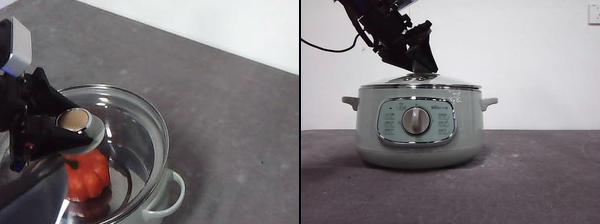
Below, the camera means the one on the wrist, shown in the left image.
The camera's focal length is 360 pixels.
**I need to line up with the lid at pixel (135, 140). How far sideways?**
9.0 centimeters left

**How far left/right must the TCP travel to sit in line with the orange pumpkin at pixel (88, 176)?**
14.2 centimeters left

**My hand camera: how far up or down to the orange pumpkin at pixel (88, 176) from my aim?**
20.2 centimeters down

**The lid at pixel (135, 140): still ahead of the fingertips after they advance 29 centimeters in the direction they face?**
yes

